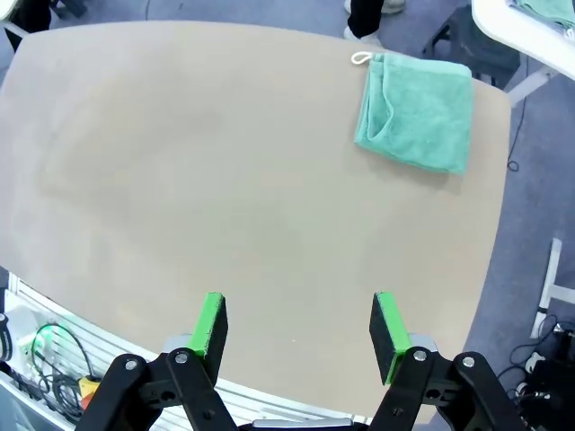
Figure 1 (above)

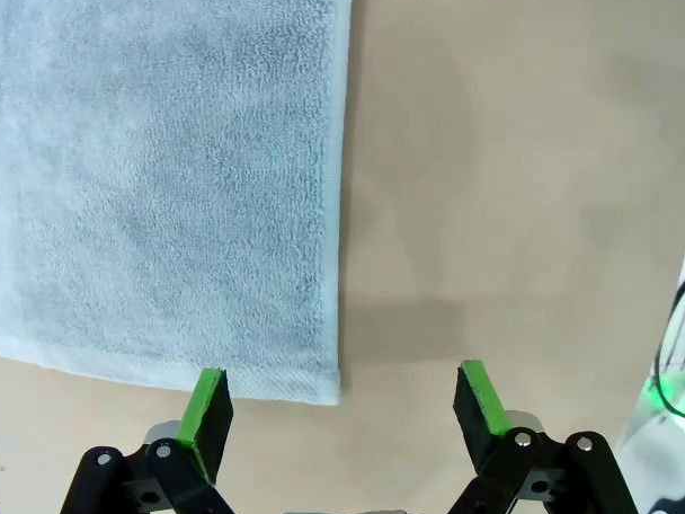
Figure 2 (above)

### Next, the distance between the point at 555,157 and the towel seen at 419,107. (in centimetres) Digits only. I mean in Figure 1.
144.5

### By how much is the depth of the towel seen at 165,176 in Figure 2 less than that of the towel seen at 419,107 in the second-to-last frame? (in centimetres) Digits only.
29.5

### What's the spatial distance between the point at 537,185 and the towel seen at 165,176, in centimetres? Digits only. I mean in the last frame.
14.6

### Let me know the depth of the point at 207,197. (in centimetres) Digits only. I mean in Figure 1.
50.1

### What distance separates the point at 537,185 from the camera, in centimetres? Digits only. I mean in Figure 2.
14.4

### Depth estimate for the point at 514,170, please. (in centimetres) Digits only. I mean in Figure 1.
128.6

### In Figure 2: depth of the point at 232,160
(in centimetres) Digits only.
14.8

